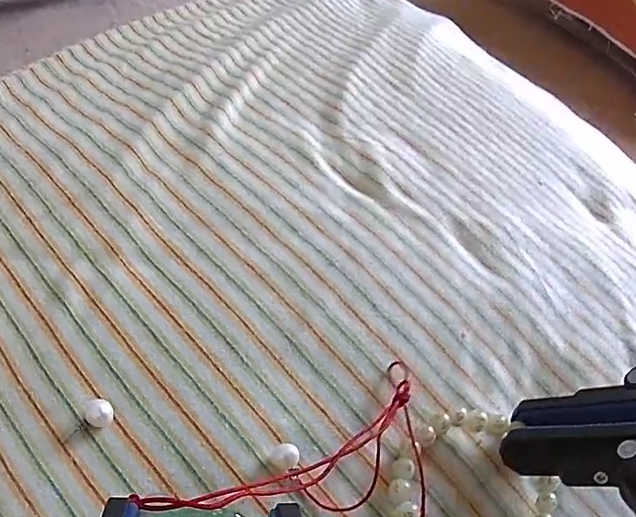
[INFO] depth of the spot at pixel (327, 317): 20.9 centimetres
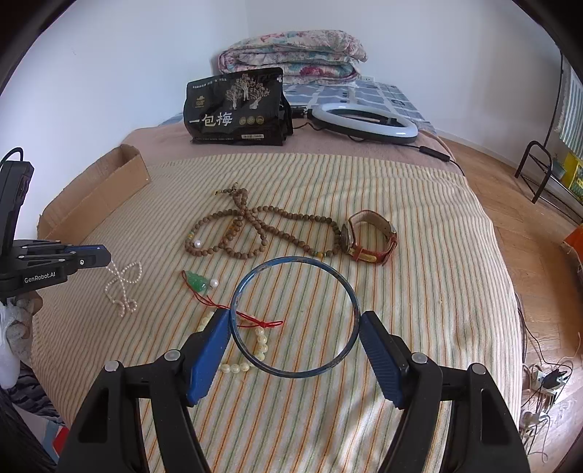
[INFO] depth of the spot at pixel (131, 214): 28.9 centimetres
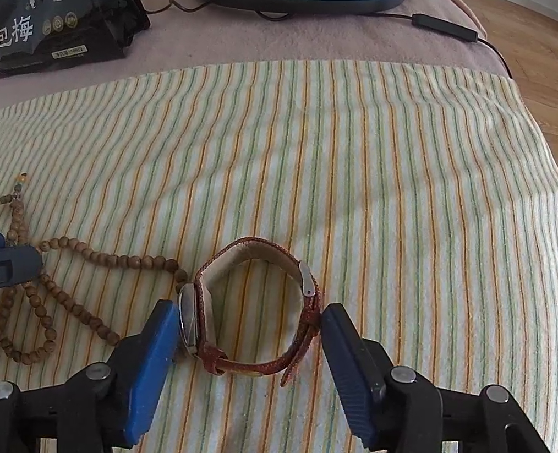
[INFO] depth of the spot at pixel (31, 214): 17.8 centimetres
